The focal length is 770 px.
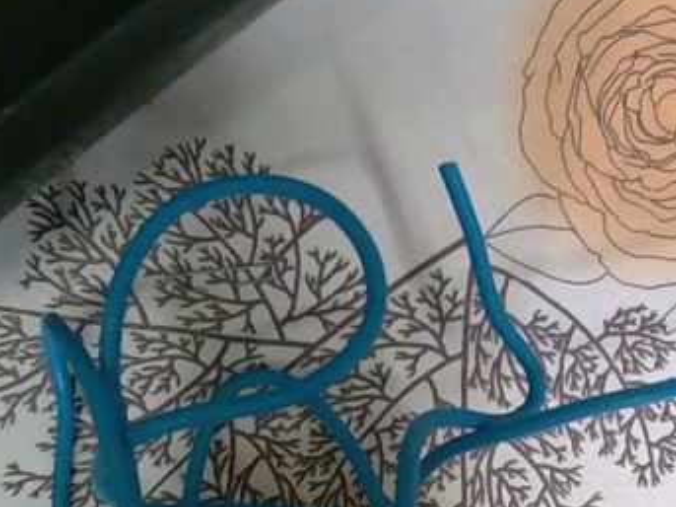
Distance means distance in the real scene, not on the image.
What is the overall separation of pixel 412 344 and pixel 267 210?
0.02 metres

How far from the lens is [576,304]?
0.09 m

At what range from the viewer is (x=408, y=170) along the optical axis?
0.297 feet

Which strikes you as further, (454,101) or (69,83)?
(454,101)

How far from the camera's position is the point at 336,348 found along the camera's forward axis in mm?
91

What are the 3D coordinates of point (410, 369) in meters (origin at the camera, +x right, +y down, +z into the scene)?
(0.009, 0.014, 0.092)

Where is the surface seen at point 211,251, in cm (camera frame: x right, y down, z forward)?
(-1.4, 0.0, 8.9)

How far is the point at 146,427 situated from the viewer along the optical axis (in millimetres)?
86

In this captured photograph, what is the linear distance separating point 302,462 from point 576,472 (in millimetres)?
34

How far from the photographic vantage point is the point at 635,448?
94 mm

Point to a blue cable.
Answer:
(229, 395)

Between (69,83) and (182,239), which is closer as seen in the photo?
(69,83)

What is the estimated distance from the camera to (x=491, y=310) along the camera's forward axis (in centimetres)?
9.1

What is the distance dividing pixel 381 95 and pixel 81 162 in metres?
0.04

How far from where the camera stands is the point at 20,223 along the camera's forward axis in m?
0.09

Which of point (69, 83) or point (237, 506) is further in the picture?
point (237, 506)

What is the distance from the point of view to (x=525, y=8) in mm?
91
